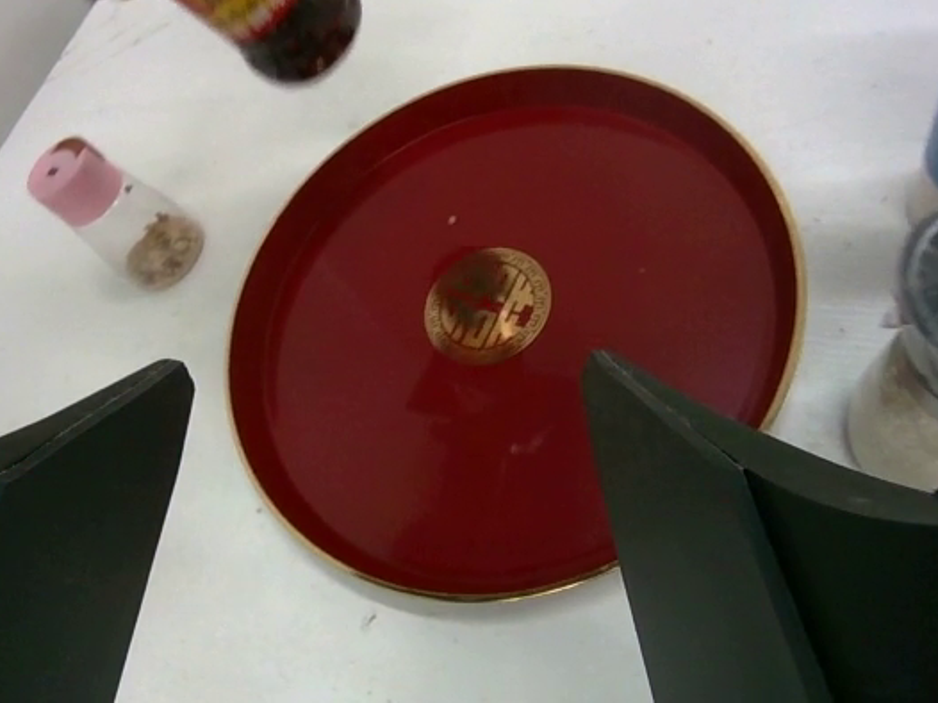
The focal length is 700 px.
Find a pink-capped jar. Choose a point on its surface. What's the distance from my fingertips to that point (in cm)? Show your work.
Where the fingertips would meet: at (384, 372), depth ≈ 14.9 cm
Pink-capped jar: at (129, 222), depth ≈ 45.7 cm
Ahead = object depth - fingertip depth = 45.7 - 14.9 = 30.8 cm
Right of the fingertips ≈ -17.7 cm
Down from the fingertips ≈ -5.8 cm
Total distance = √(ahead² + right² + down²) = √(30.8² + (-17.7)² + (-5.8)²) = 36.0 cm
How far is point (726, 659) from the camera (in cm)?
8.2
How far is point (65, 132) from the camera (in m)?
0.663
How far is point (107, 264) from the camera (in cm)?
53.4
